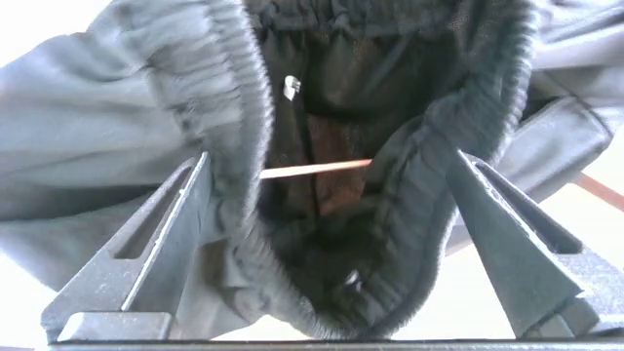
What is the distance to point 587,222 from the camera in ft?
4.26

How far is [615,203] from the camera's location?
132.3 centimetres

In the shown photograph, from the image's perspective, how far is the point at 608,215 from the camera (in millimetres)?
1312
